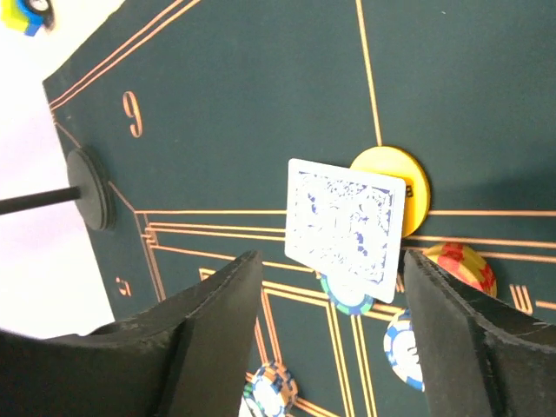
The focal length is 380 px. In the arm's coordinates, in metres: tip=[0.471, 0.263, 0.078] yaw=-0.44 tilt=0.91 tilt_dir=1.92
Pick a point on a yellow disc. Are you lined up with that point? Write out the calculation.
Yellow disc: pixel (382, 160)
Where the gripper would land if lowered vertically: (401, 250)
Gap right in the image ≈ -0.014 m
Gap up in the image ≈ 0.043 m
Image right, in the arm's axes = (cos(yaw), sin(yaw)) = (cos(-0.44), sin(-0.44)) = (0.905, -0.426)
Image up, in the arm's axes = (-sin(yaw), cos(yaw)) = (0.426, 0.905)
Move = gap right · image right + gap up · image up = -0.014 · (0.905, -0.426) + 0.043 · (0.426, 0.905) = (0.006, 0.045) m
New position = tip + move = (0.471, 0.263) + (0.006, 0.045) = (0.477, 0.308) m
Distance to move = √(0.006² + 0.045²) = 0.045 m
Lined up (within 0.02 m)? 0.045 ≥ 0.02, so no
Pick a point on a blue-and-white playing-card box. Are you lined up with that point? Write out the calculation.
Blue-and-white playing-card box: pixel (344, 201)
Where the gripper would land if lowered vertically: (401, 250)
Gap right in the image ≈ -0.038 m
Gap up in the image ≈ 0.019 m
Image right, in the arm's axes = (cos(yaw), sin(yaw)) = (cos(-0.44), sin(-0.44)) = (0.905, -0.426)
Image up, in the arm's axes = (-sin(yaw), cos(yaw)) = (0.426, 0.905)
Move = gap right · image right + gap up · image up = -0.038 · (0.905, -0.426) + 0.019 · (0.426, 0.905) = (-0.026, 0.033) m
New position = tip + move = (0.471, 0.263) + (-0.026, 0.033) = (0.445, 0.296) m
Distance to move = √((-0.026)² + 0.033²) = 0.042 m
Lined up (within 0.02 m)? 0.042 ≥ 0.02, so no
